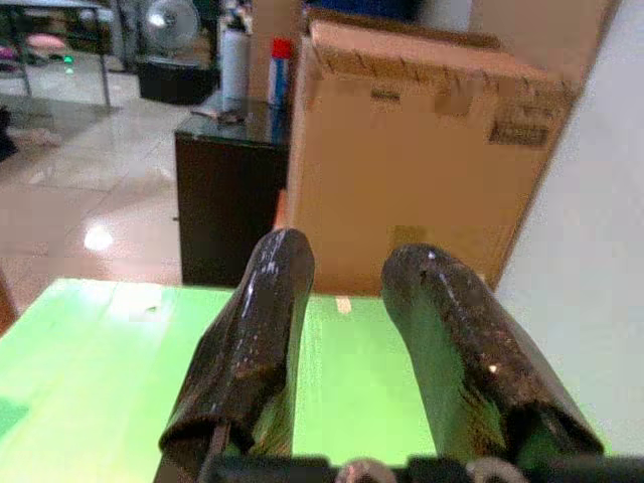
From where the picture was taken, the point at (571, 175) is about 48.8 cm away.
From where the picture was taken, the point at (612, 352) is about 41.1 cm away.
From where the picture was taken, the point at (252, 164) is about 92.8 cm away.
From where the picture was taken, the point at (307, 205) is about 53.3 cm away.
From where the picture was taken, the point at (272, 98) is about 119.7 cm away.
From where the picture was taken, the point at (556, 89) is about 47.6 cm away.
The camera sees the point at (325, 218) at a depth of 54.4 cm.
